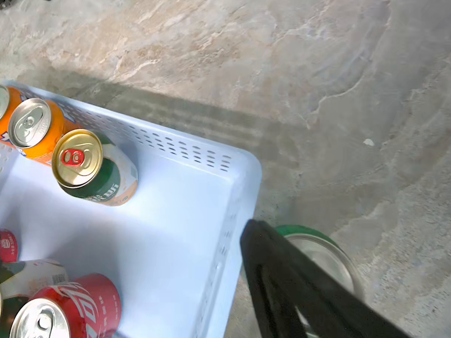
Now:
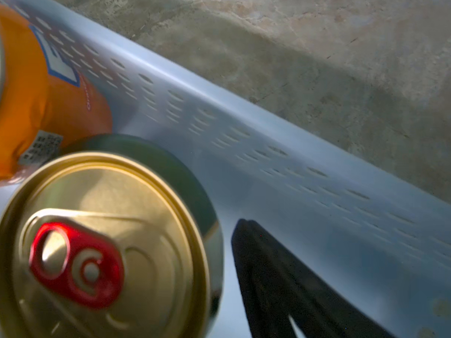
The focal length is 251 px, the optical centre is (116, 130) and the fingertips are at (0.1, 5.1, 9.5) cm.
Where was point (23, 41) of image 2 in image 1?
[56, 109]
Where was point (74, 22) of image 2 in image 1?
[72, 102]
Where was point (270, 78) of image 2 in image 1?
[167, 111]
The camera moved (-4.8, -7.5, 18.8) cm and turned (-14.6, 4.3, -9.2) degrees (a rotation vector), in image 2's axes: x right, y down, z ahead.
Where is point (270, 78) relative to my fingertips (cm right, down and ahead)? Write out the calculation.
Same point in image 1: (167, 111)
Lens distortion: small
Without the rotation = (167, 111) rotated by (14.6, -4.3, 9.2) degrees = (157, 52)
Shift in x = 157 - 270 = -113 px
Pixels from centre = 157 - 116 = 41 px
Depth = (focal length × move right - pixels from centre × move ahead) / shift = (251 × (-4.8) - 41 × 18.8) / (-113) = (-1204.8 - 770.8) / (-113) = -1975.6 / (-113) = 17.5 cm
Right of the camera ≈ 10.8 cm
Down from the camera ≈ -3.3 cm
From the fingertips = (right, down, depth) - fingertips = (10.8, -3.3, 17.5) - (0.1, 5.1, 9.5) = (10.7, -8.4, 8.0) cm
Would closing now pinch that exact spot? no
